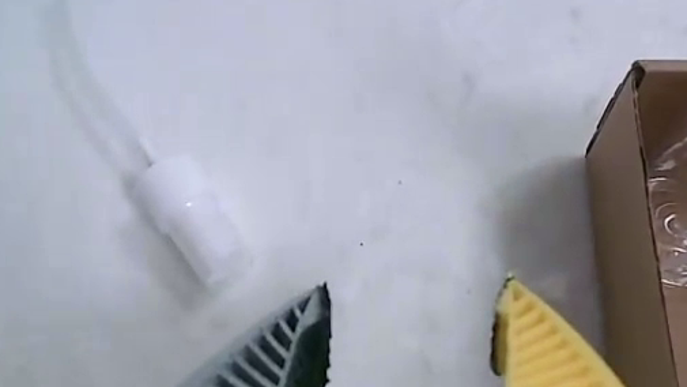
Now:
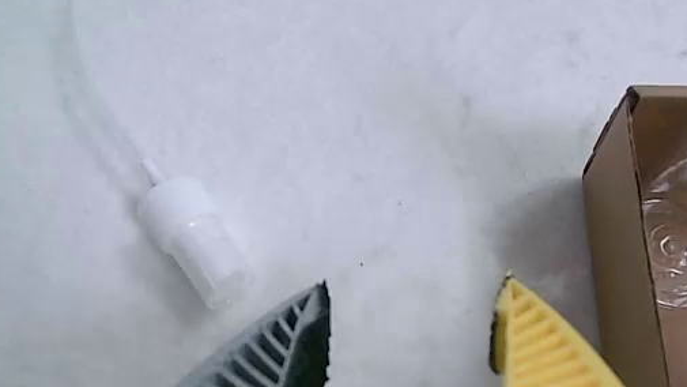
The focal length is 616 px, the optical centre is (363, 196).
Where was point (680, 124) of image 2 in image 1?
[686, 100]
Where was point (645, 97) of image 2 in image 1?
[651, 72]
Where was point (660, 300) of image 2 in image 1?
[664, 279]
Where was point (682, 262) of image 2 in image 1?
[686, 241]
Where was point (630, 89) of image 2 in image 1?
[635, 64]
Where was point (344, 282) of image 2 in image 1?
[344, 263]
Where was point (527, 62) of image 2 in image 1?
[529, 39]
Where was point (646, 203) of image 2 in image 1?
[651, 181]
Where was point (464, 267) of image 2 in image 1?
[465, 247]
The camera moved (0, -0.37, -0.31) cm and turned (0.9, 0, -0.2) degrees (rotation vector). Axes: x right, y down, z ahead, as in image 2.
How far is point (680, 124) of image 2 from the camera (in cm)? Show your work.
Same point in image 1: (686, 100)
Lens distortion: small
Without the rotation = (686, 100) rotated by (-0.9, 0, 0.2) degrees = (686, 111)
Parallax in y = 111 - 124 = -13 px
Pixels from centre = 111 - 196 = -85 px
Depth = (focal length × move down - pixels from centre × move ahead) / parallax = (616 × (-0.37) - (-85) × (-0.31)) / (-13) = (-227.92 - 26.35) / (-13) = -254.27 / (-13) = 19.6 cm
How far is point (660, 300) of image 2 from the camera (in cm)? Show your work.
Same point in image 1: (664, 279)
Lens distortion: small
Without the rotation = (664, 279) rotated by (-0.9, 0, 0.2) degrees = (664, 290)
Parallax in y = 290 - 300 = -10 px
Pixels from centre = 290 - 196 = 94 px
Depth = (focal length × move down - pixels from centre × move ahead) / parallax = (616 × (-0.37) - 94 × (-0.31)) / (-10) = (-227.92 - (-29.14)) / (-10) = -198.78 / (-10) = 19.9 cm
